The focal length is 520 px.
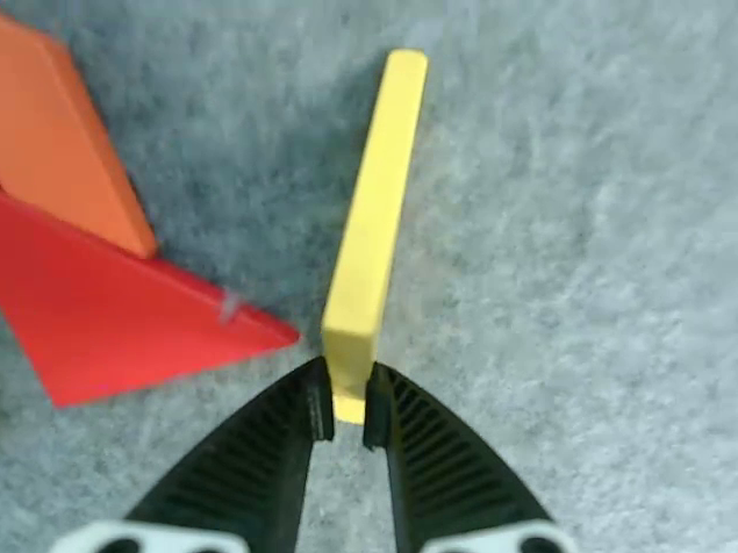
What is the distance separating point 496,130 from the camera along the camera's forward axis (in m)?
0.124

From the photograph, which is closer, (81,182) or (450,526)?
(450,526)

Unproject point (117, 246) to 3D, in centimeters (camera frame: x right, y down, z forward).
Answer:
(-6.1, -0.7, 13.0)

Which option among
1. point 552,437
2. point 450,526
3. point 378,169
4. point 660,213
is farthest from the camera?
point 552,437

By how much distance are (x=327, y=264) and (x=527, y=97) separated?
0.207ft

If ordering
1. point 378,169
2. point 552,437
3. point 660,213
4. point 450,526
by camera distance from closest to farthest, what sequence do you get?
1. point 450,526
2. point 378,169
3. point 660,213
4. point 552,437

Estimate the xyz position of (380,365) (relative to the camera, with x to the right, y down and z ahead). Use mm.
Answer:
(3, 21, 124)

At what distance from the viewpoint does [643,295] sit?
134 mm

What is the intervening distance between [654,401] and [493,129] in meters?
0.087

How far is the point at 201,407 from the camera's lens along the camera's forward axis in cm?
15.1

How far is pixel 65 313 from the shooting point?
134 millimetres

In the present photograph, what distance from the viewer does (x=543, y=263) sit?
133mm

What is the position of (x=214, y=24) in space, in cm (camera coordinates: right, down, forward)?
(-3.5, -5.7, 12.0)

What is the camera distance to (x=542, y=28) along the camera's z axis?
0.383 ft

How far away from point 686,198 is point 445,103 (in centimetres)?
6.3

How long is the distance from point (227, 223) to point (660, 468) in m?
0.139

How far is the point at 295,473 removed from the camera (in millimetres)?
97

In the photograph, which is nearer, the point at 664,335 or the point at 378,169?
the point at 378,169

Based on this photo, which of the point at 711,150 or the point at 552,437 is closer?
the point at 711,150

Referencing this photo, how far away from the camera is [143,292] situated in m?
0.131

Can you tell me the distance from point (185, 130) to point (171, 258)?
3.3 cm

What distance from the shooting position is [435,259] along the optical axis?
0.441ft

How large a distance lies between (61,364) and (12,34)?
80 millimetres
